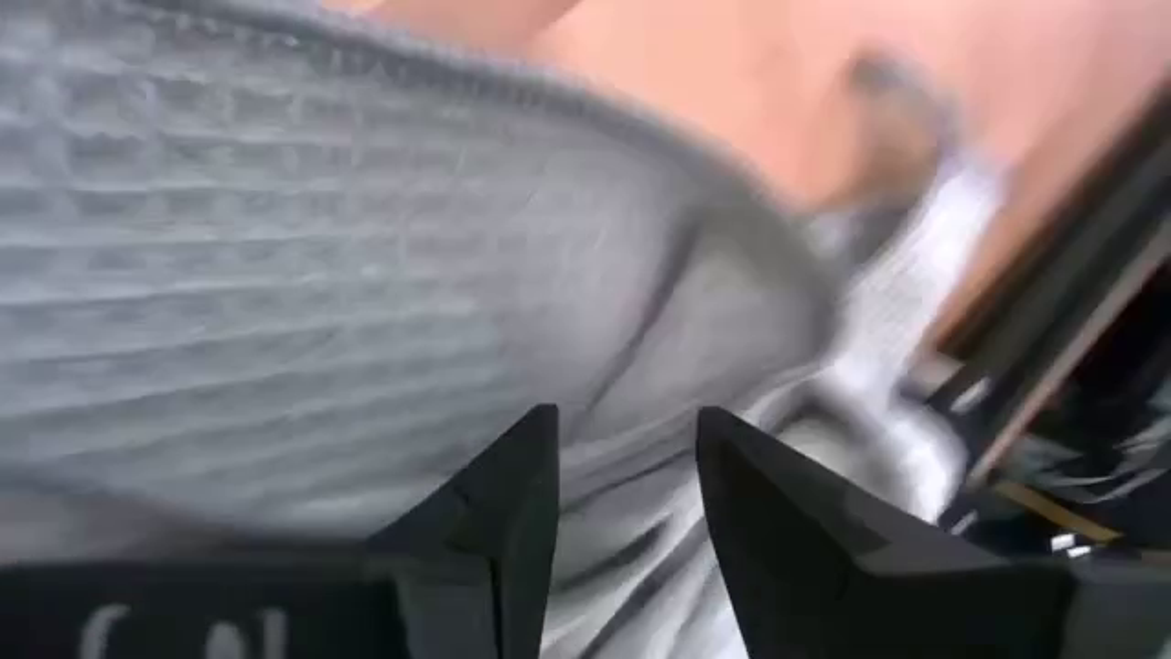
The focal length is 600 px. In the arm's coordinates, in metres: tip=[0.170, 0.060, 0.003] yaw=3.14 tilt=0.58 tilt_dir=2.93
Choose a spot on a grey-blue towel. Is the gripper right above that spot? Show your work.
Grey-blue towel: pixel (623, 348)
Where the gripper would land: (570, 366)
Error right in the image ≈ 0.014 m
Error up in the image ≈ 0.000 m
Image right, in the arm's axes = (cos(yaw), sin(yaw)) = (cos(3.14), sin(3.14)) = (-1.000, 0.002)
Image up, in the arm's axes = (-sin(yaw), cos(yaw)) = (-0.002, -1.000)
Move = error right × image right + error up × image up = 0.014 × (-1.000, 0.002) + 0.000 × (-0.002, -1.000) = (-0.014, 0.000) m
New position = tip + move = (0.170, 0.060) + (-0.014, 0.000) = (0.156, 0.060) m
Distance to move = √((-0.014)² + 0.000²) = 0.014 m
Lined up (within 0.02 m)? 0.014 < 0.02, so yes
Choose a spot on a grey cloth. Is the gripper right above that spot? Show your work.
Grey cloth: pixel (330, 275)
Where the gripper would land: (570, 366)
Error right in the image ≈ -0.044 m
Error up in the image ≈ 0.032 m
Image right, in the arm's axes = (cos(yaw), sin(yaw)) = (cos(3.14), sin(3.14)) = (-1.000, 0.002)
Image up, in the arm's axes = (-sin(yaw), cos(yaw)) = (-0.002, -1.000)
Move = error right × image right + error up × image up = -0.044 × (-1.000, 0.002) + 0.032 × (-0.002, -1.000) = (0.044, -0.032) m
New position = tip + move = (0.170, 0.060) + (0.044, -0.032) = (0.214, 0.028) m
Distance to move = √(0.044² + (-0.032)²) = 0.054 m
Lined up (within 0.02 m)? 0.054 ≥ 0.02, so no
